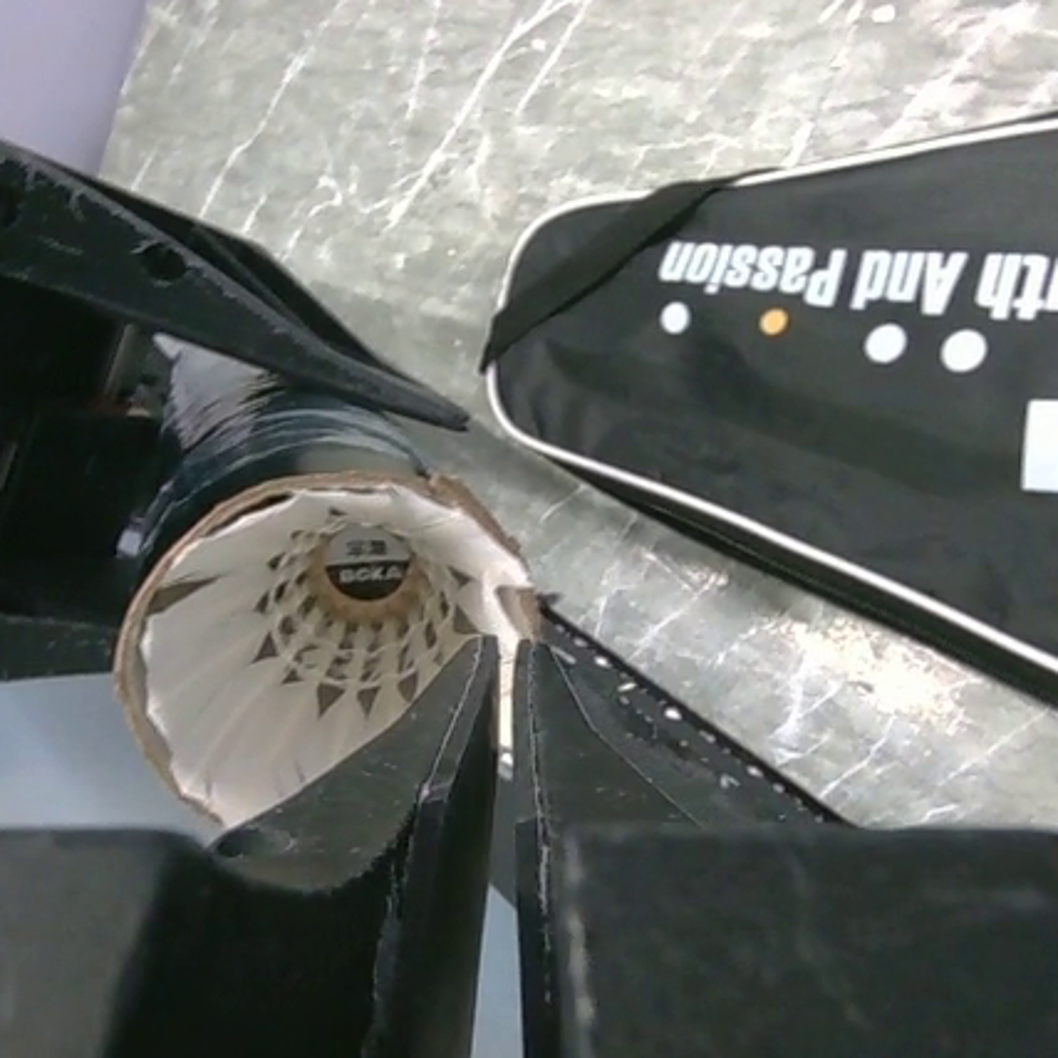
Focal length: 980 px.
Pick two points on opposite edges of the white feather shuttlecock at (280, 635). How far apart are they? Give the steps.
Physical size ≈ 6.5 cm
Endpoints: (134, 729), (479, 508)
Apparent size = sqrt((479 - 134)^2 + (729 - 508)^2) = 410 px
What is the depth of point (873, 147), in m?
0.34
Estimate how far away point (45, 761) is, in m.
0.67
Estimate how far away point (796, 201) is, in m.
0.32
